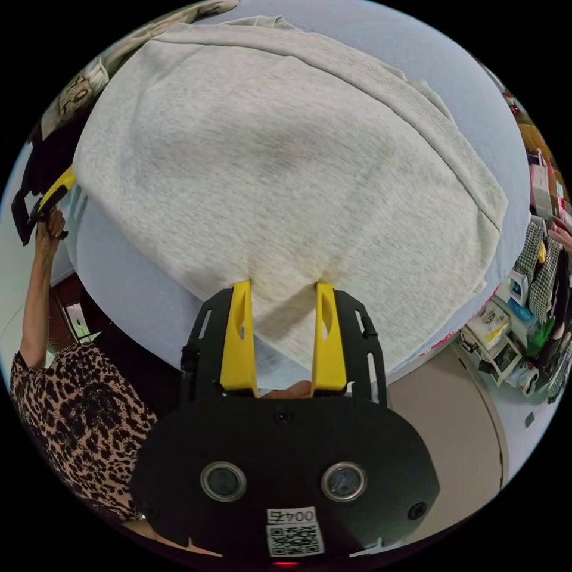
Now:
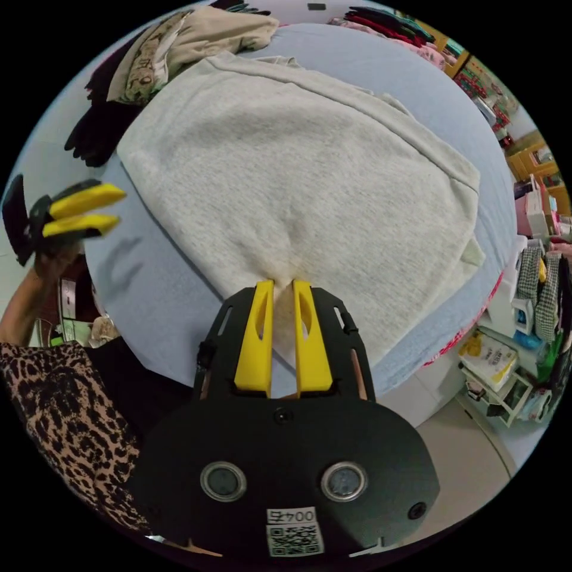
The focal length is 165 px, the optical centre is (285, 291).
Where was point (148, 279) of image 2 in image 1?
[169, 315]
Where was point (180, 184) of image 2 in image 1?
[175, 232]
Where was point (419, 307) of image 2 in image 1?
[419, 339]
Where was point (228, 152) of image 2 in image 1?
[225, 187]
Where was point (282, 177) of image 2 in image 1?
[306, 230]
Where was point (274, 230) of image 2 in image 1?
[302, 286]
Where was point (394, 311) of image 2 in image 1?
[400, 343]
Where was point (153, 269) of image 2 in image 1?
[172, 307]
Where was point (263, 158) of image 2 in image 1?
[278, 200]
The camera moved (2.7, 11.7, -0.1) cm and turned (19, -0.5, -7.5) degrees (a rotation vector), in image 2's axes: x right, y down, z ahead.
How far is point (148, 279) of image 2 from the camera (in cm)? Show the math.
Match in image 1: (169, 315)
Lens distortion: too large to triangulate
Estimated depth ~ 23.2 cm
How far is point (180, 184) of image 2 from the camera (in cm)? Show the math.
Match in image 1: (175, 232)
Lens distortion: too large to triangulate
Estimated depth ~ 16.7 cm
